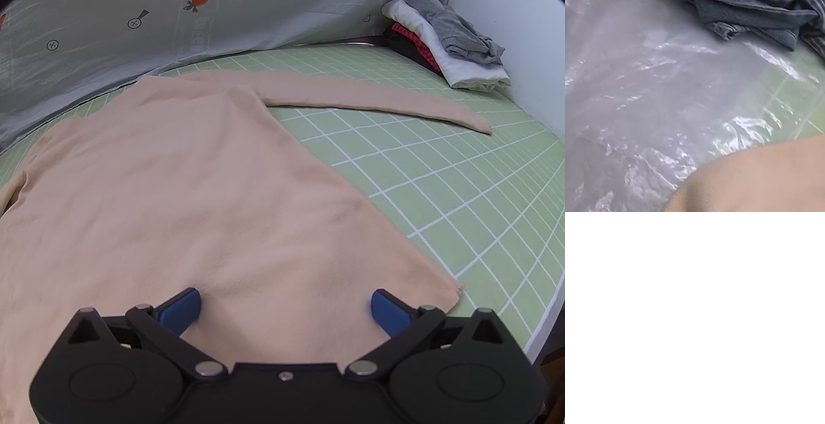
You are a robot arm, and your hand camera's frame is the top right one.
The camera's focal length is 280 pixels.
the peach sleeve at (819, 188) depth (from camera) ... 8.2 inches
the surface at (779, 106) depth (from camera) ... 10.4 inches
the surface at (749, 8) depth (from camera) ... 11.1 inches
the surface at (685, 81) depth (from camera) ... 10.3 inches
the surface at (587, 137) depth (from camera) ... 8.5 inches
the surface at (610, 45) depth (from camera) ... 10.8 inches
